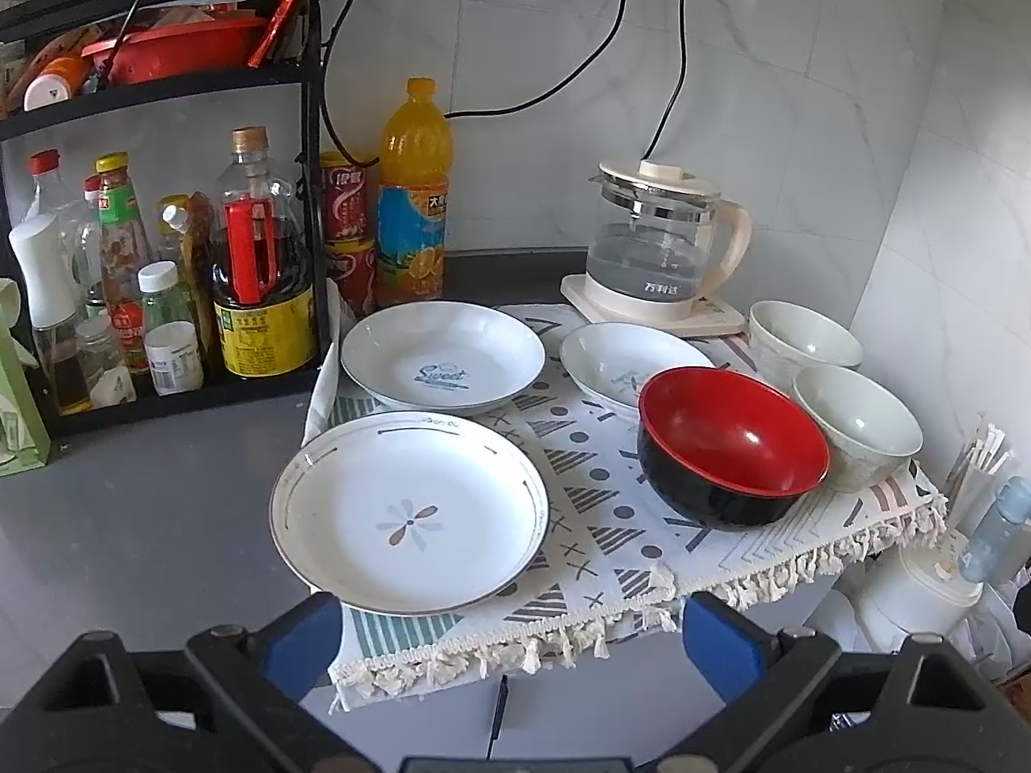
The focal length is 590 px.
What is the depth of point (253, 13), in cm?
37.6
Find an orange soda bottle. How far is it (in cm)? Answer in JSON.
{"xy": [418, 135], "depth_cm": 55.5}
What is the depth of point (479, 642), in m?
0.38
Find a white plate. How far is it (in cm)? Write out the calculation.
Position in the image: (405, 514)
Endpoints: (270, 513), (547, 513)
Apparent size = 547 - 270 = 277 px
Real size ~ 20.1 cm
Distance from the camera = focal length * real size / apparent size = 590 * 20.1 / 277 = 42.8 cm
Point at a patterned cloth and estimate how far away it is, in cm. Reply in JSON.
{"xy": [612, 571], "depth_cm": 42.8}
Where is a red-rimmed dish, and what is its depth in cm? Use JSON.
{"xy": [726, 449], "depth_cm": 51.6}
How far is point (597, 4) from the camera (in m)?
0.57
